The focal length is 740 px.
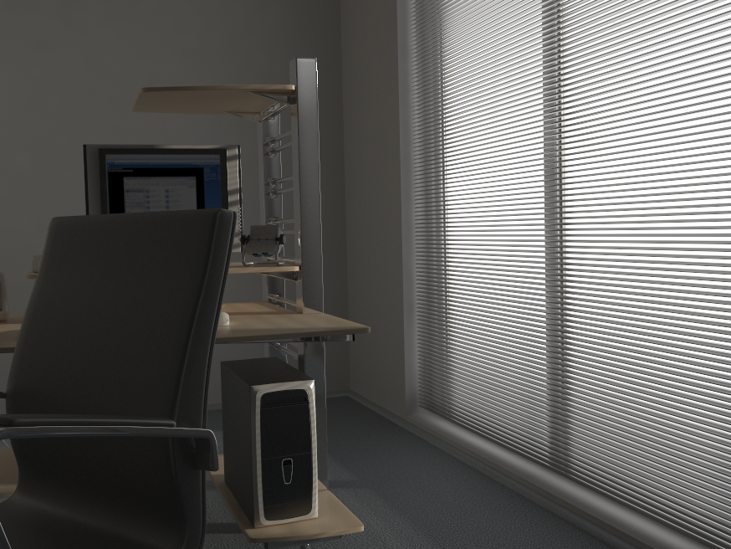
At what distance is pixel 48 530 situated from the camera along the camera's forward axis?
4.20ft

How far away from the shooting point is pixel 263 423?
7.04 ft

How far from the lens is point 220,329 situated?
2087 millimetres

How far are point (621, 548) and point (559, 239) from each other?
1.03 meters

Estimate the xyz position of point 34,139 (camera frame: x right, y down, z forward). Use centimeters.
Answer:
(-172, -70, 380)

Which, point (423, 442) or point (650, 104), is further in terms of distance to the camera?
point (423, 442)

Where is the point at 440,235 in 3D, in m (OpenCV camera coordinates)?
(0.35, -0.18, 3.48)

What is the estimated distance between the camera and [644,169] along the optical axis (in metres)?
2.25

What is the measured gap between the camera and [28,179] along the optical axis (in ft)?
12.5

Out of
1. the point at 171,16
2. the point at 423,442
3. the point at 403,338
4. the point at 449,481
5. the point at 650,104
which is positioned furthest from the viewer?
the point at 171,16

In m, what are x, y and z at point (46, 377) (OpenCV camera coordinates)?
(-0.59, 0.19, 1.36)

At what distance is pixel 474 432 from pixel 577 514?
79cm

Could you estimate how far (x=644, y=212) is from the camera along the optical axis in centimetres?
243

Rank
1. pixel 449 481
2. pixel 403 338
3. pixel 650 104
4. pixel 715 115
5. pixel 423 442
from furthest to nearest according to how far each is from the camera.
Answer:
pixel 403 338, pixel 423 442, pixel 449 481, pixel 650 104, pixel 715 115

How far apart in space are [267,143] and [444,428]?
5.27 ft

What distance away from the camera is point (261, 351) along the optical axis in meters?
4.31

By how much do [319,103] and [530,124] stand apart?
1838 millimetres

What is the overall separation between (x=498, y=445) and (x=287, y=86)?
1.80 m

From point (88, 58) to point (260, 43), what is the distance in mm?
950

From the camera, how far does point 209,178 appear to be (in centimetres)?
253

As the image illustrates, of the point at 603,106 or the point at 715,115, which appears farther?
the point at 603,106

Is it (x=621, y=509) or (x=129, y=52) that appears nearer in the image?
(x=621, y=509)

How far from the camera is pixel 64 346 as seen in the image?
4.43 ft
